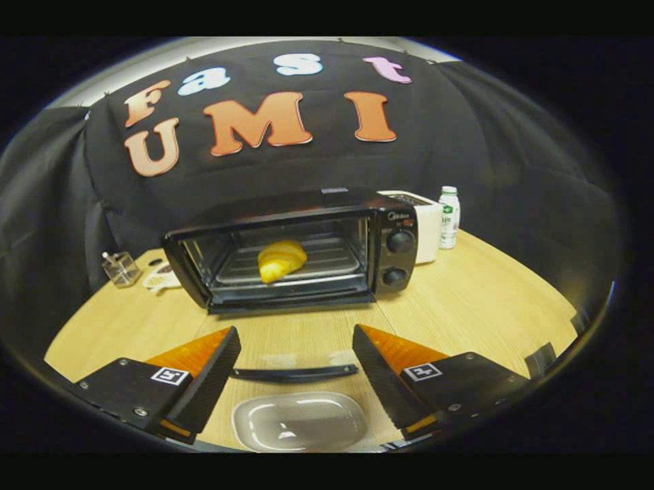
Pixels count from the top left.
Question: I need to know which is nearer the camera, the black toaster oven at [390, 238] or the small white bottle at [448, 218].
Answer: the black toaster oven

Question: If you measured straight from the point at [403, 128] to the wooden table at [466, 306] with a ruler, what would you get?
Answer: roughly 74.7 centimetres

Question: Is the yellow croissant at [281, 259] less than 70 centimetres from the camera?
Answer: yes

Question: Is the point at [270, 166] at less than 33 centimetres from the camera?
Answer: no

